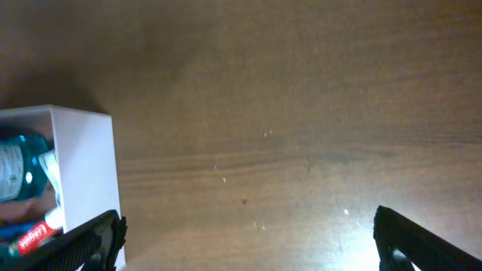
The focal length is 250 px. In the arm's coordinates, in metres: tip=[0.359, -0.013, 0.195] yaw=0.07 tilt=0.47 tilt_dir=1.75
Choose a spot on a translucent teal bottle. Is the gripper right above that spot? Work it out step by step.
Translucent teal bottle: at (24, 179)
Spot straight below the gripper: (248, 170)
Error right in the picture ~ -0.255 m
Error up in the picture ~ -0.010 m
Picture right, in the arm's axes = (cos(yaw), sin(yaw)) = (cos(0.07), sin(0.07)) = (0.998, 0.070)
Picture up, in the arm's axes = (-sin(yaw), cos(yaw)) = (-0.070, 0.998)
Move = error right * picture right + error up * picture up = -0.255 * (0.998, 0.070) + (-0.010) * (-0.070, 0.998) = (-0.254, -0.028) m
Target = tip + move = (0.359, -0.013) + (-0.254, -0.028) = (0.105, -0.041) m
Length of the move = sqrt((-0.254)**2 + (-0.028)**2) = 0.256 m
Lined up (within 0.02 m)? 0.256 >= 0.02, so no
